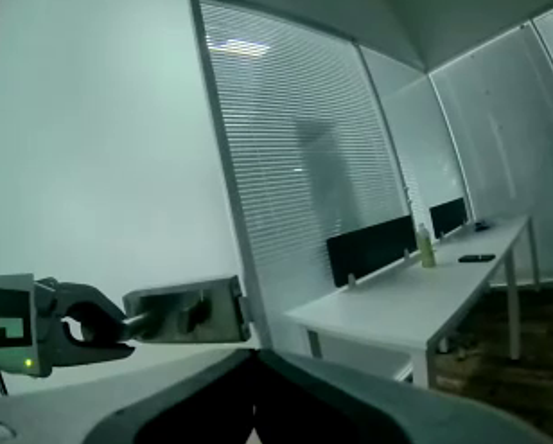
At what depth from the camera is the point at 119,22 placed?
2.750 ft

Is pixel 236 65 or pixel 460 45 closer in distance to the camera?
pixel 236 65

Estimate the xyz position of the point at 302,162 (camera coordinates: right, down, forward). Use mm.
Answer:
(125, -280, 1264)

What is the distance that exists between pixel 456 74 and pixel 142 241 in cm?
300.2

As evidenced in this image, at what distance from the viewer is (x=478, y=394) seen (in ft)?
3.683

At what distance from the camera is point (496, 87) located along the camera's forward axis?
1938 mm

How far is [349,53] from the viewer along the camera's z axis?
5.484 ft

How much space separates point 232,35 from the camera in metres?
1.150

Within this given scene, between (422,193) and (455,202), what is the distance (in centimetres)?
52.3

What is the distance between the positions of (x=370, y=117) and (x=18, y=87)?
1.818m

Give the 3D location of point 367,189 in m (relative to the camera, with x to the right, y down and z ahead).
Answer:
(0.518, -0.182, 1.506)

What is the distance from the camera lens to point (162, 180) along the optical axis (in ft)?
2.914

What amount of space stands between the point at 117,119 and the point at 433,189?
6.953 feet

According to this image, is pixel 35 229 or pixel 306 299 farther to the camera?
pixel 306 299

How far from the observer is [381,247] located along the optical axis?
1.426 m

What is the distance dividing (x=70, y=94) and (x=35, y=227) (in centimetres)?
47.0

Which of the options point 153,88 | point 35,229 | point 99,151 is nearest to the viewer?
point 35,229

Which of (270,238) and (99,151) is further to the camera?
(270,238)

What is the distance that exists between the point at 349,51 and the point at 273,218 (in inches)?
54.98

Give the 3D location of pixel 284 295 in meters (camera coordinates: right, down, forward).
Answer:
(0.035, 0.304, 1.100)

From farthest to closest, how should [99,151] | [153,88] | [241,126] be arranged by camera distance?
[241,126]
[153,88]
[99,151]

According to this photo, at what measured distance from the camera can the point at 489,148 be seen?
2.125 meters

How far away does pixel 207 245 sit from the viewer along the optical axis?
0.952m
